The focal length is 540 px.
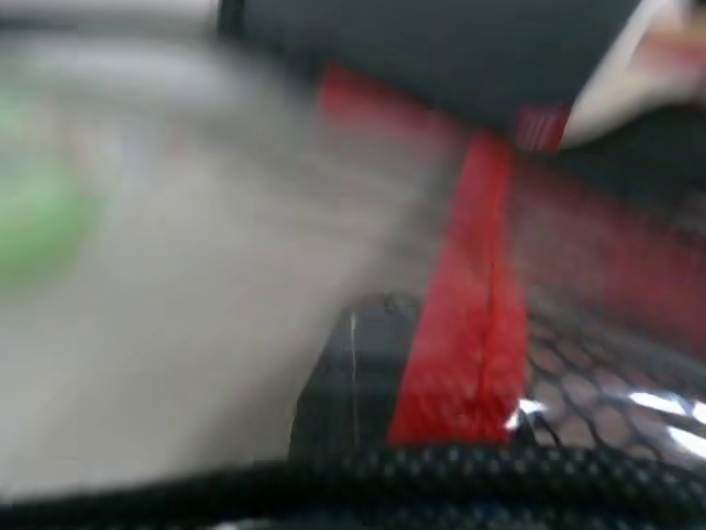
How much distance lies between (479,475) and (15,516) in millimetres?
61

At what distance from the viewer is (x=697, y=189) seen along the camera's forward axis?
0.177m

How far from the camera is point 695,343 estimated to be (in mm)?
137

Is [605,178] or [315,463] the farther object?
[605,178]

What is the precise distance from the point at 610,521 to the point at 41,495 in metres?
0.122

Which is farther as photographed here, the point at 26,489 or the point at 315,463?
the point at 26,489

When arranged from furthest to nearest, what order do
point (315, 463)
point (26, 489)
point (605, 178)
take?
point (605, 178) > point (26, 489) > point (315, 463)

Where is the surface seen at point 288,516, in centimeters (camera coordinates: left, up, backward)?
(0.9, -3.3, -7.0)

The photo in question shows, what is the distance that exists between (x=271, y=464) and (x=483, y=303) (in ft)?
0.184

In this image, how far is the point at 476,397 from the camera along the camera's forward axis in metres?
0.096

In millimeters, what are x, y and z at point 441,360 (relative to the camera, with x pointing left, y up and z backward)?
(-17, -18, -103)

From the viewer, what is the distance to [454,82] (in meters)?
0.207

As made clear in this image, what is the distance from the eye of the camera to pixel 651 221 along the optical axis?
16.2 cm

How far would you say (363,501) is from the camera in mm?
70

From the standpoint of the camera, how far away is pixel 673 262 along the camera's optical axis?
15.4 centimetres

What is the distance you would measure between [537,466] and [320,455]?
0.029 metres

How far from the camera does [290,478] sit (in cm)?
7.5

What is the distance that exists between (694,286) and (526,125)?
7.8 centimetres

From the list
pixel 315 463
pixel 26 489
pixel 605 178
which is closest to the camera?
pixel 315 463

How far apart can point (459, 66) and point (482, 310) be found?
0.136 metres

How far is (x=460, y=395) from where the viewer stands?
9.6 centimetres

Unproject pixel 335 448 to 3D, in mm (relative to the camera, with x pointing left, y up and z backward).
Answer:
(3, -29, -84)
